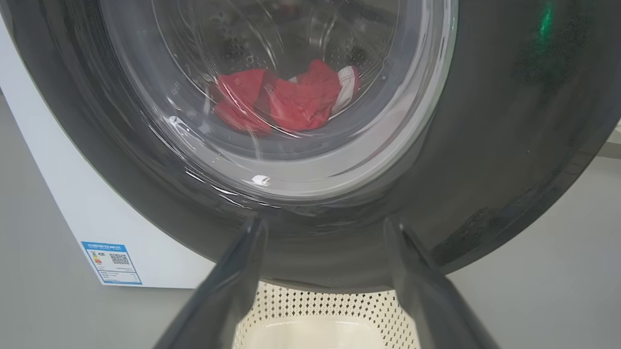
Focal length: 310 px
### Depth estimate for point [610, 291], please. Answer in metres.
0.610 m.

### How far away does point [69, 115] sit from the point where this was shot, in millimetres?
298 mm.

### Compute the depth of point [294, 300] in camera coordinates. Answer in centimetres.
50.7 cm.

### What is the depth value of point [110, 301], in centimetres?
52.9 cm.

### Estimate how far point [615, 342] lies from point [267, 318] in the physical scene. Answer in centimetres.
66.0 cm.

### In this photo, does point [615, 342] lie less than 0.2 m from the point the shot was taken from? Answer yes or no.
No.

